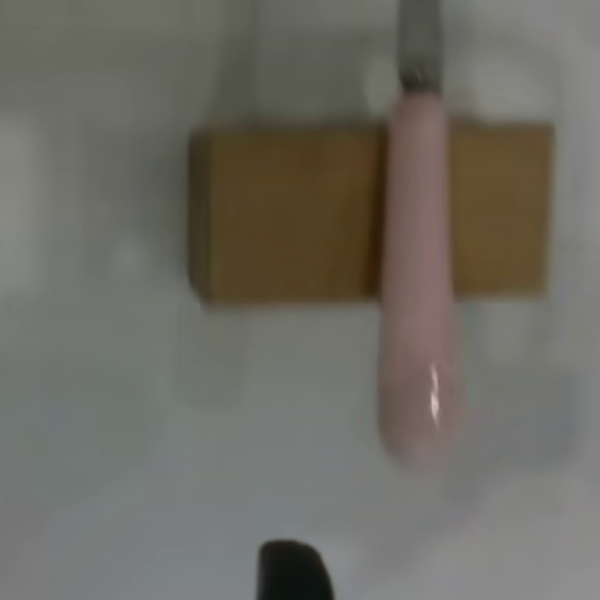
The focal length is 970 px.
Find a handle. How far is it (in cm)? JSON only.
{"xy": [418, 284], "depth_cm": 17.0}
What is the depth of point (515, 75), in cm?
21.5
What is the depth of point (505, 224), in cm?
18.6
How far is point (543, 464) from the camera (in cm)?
23.3
